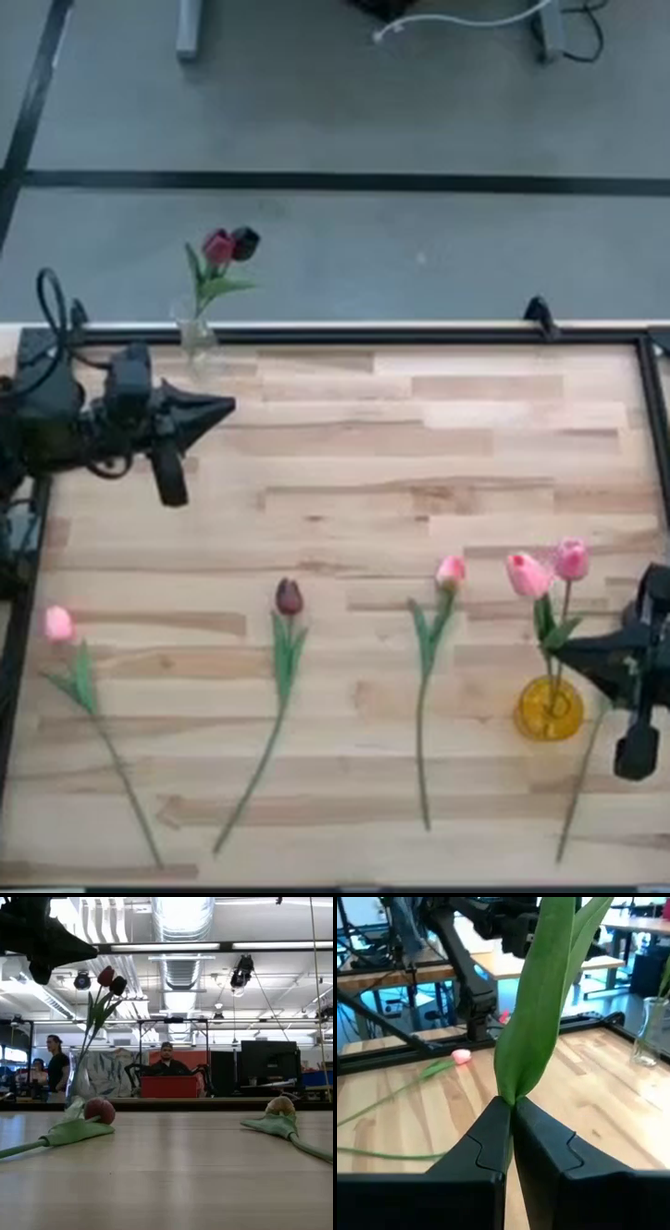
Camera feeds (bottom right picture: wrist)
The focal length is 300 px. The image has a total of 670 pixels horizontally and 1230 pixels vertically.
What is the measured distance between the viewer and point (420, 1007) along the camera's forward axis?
285.4cm

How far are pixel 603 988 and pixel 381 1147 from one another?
3.767 metres

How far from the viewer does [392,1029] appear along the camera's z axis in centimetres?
68.7

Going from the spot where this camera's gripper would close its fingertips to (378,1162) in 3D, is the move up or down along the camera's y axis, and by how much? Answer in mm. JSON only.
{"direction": "down", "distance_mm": 136}

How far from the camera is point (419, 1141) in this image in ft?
1.617

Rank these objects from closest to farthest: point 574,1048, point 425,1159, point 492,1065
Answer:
point 425,1159 < point 492,1065 < point 574,1048

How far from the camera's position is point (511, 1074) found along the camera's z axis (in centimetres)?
10.7

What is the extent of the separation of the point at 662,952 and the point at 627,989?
22.76 inches

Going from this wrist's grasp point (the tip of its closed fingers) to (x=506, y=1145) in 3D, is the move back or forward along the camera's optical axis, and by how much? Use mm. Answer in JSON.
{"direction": "back", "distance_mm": 38}

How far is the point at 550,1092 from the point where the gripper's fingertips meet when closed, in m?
0.508

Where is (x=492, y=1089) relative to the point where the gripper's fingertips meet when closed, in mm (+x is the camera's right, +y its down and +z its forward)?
(-27, 34, 513)

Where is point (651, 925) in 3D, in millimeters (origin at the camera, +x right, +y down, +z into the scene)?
(1325, -1229, 2743)

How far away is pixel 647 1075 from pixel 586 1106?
0.599ft

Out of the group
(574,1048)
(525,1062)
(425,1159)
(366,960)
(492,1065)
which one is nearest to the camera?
(525,1062)

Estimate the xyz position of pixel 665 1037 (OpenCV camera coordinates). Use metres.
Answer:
(1.408, -0.221, 2.686)

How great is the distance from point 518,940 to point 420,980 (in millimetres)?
1303

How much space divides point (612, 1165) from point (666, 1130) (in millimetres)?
516

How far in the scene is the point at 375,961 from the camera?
1.679 meters

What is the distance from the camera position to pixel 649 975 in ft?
11.161

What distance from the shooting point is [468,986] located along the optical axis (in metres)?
0.705

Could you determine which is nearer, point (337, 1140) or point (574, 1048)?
point (337, 1140)

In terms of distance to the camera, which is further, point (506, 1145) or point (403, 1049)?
point (403, 1049)

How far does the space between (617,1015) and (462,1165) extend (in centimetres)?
89.6

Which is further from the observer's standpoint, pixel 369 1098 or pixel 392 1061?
pixel 392 1061

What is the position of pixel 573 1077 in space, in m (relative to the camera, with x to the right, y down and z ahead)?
(0.149, 0.029, 0.659)

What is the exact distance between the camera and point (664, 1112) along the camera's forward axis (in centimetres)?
54.8

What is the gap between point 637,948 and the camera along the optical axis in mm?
4024
